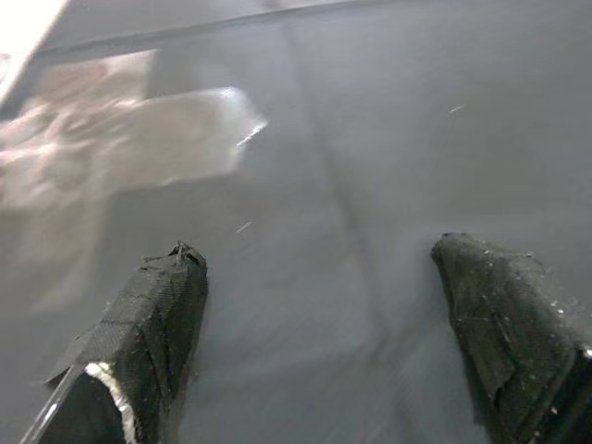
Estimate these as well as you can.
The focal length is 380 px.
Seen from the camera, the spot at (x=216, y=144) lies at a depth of 14.5 centimeters.
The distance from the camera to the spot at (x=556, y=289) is 6.6 centimeters.
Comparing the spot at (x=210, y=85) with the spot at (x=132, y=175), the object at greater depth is the spot at (x=210, y=85).
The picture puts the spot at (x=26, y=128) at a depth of 16.0 centimeters.
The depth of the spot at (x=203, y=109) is 15.7 centimeters.
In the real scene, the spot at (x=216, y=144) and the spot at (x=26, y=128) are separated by 8.6 centimeters, point to point.
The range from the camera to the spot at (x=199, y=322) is 10.0 centimeters.
